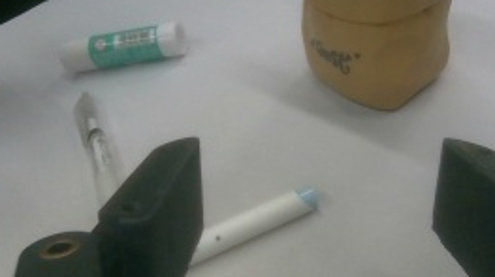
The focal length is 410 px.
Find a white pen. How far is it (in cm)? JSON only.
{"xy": [294, 204], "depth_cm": 19.0}
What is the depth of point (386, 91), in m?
0.220
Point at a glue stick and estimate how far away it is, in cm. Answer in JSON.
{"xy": [147, 44], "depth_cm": 30.6}
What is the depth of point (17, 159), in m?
0.269
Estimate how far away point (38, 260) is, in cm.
6.3
